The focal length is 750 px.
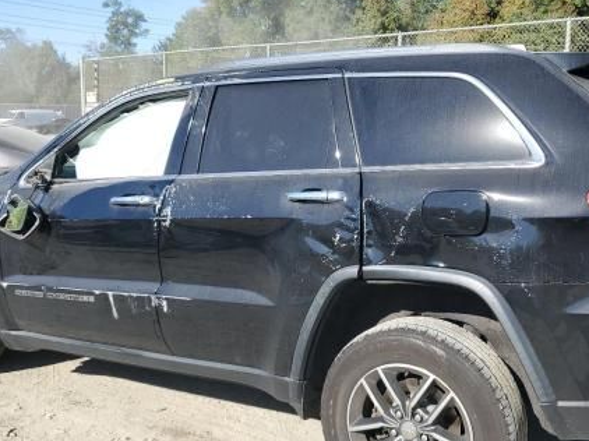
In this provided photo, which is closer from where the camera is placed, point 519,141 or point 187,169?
point 519,141

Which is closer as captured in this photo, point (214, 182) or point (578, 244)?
point (578, 244)

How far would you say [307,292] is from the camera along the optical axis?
10.2 feet

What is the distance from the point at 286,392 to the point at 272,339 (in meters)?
0.24

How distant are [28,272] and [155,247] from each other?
3.16ft

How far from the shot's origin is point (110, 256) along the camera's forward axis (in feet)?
12.3

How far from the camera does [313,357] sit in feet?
10.5

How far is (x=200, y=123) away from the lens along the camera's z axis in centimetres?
365

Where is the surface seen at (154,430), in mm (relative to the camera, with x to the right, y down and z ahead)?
(-728, 1090, 3845)

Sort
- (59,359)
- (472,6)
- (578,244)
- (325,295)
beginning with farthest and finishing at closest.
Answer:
1. (472,6)
2. (59,359)
3. (325,295)
4. (578,244)

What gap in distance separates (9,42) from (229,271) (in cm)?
7371

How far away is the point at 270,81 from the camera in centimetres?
350

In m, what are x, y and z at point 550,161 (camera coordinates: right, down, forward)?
(0.92, -0.21, 2.69)

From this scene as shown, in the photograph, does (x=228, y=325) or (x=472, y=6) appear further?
(x=472, y=6)

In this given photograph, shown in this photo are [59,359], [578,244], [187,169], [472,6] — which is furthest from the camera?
[472,6]

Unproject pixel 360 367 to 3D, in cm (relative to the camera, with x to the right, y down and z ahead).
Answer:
(27, 59, 297)

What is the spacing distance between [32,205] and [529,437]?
2867mm

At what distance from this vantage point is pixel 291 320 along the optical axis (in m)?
3.16

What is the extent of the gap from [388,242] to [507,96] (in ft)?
2.34

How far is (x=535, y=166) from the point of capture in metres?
2.70

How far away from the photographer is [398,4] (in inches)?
2261

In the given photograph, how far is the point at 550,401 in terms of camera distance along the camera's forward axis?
2665 millimetres

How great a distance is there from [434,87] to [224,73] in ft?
3.67
